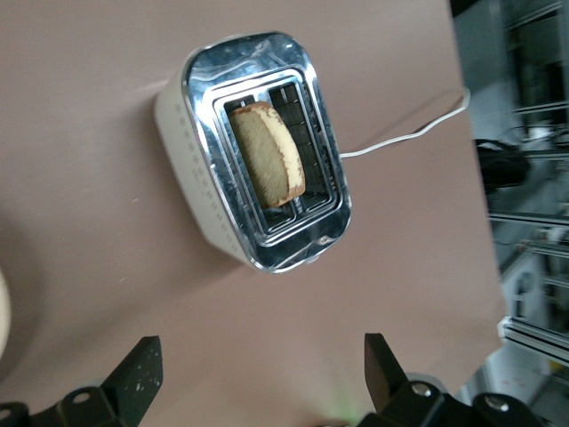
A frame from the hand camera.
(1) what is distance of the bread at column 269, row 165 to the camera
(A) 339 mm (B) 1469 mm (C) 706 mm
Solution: A
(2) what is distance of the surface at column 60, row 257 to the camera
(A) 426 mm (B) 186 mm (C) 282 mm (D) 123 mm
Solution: A
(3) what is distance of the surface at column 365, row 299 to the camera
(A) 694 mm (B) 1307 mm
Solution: A
